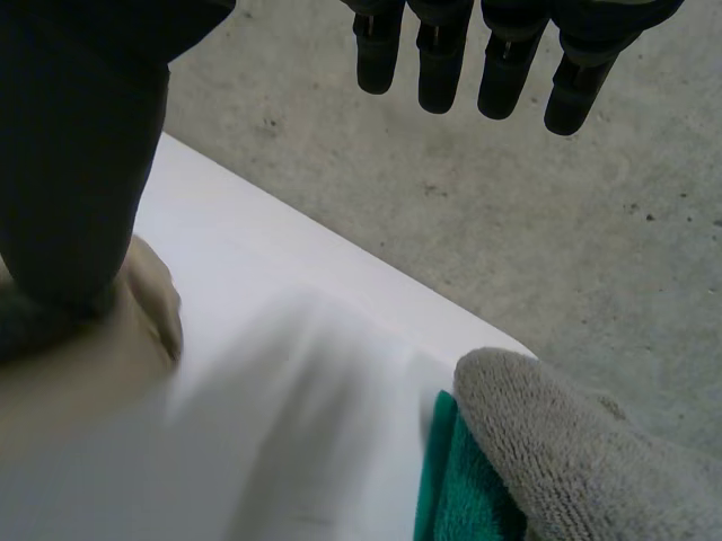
Q: Is there a tan cloth in view? Return JSON.
A: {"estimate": true}
Q: Which one's nearer, the spot at pixel (633, 221) or the green cloth? Return JSON.
A: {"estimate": "green cloth"}
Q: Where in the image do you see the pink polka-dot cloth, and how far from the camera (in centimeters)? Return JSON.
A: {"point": null, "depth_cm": null}
Q: Any idea how far the spot at pixel (76, 401) is from the spot at pixel (261, 378) (centimeters)? Return JSON.
A: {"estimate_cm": 9.5}
Q: Seen from the camera, which is farther off, the spot at pixel (422, 352) or the spot at pixel (144, 335)? Return JSON.
A: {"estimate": "spot at pixel (422, 352)"}
